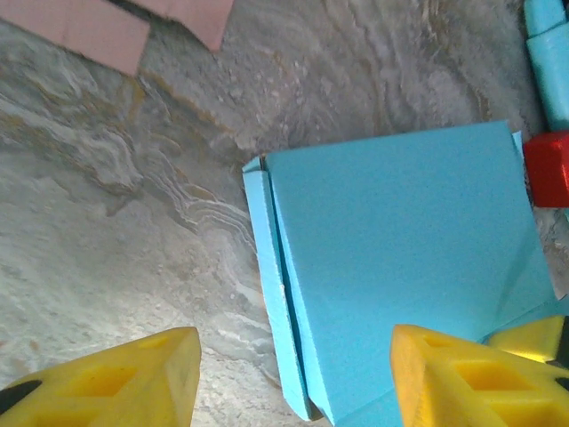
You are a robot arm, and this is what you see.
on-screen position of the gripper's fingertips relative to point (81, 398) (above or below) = above
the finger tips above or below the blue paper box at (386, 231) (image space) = below
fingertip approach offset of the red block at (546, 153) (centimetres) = 21.3
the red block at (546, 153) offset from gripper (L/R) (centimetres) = right 21.0
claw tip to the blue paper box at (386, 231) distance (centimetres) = 10.8
